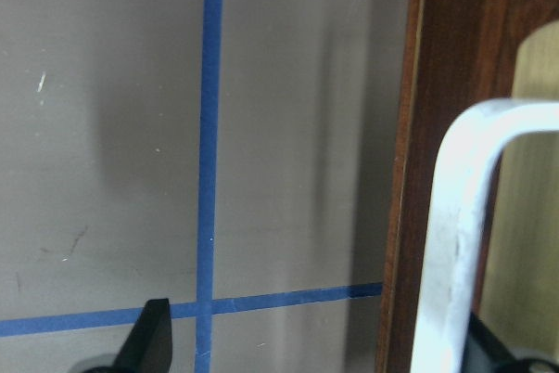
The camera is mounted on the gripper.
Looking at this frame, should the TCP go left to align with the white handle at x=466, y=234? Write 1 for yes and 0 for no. 0
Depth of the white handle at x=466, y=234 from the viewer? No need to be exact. Approx. 13 cm
